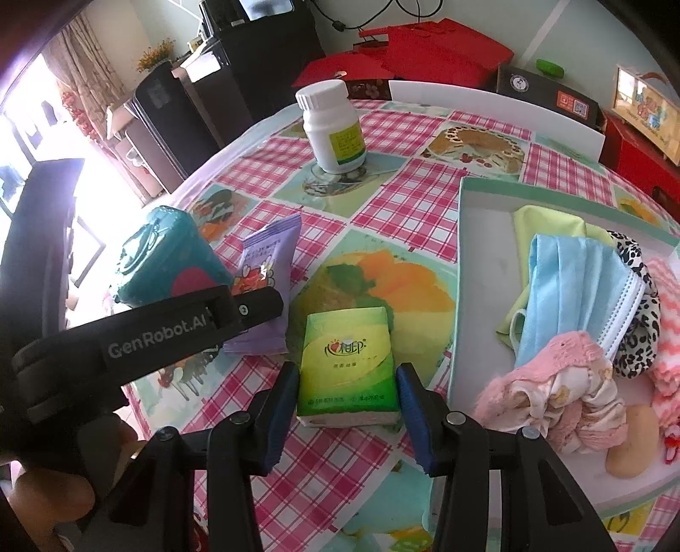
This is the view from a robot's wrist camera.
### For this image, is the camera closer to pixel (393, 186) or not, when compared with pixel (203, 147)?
yes

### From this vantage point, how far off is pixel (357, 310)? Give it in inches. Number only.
5.7

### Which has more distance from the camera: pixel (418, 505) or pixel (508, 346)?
pixel (508, 346)

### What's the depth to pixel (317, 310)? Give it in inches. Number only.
7.3

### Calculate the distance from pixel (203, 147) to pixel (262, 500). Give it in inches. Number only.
31.5

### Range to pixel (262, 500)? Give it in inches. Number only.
4.7

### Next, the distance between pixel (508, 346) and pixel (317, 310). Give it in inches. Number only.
5.1

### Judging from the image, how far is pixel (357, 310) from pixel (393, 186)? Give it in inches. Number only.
6.1

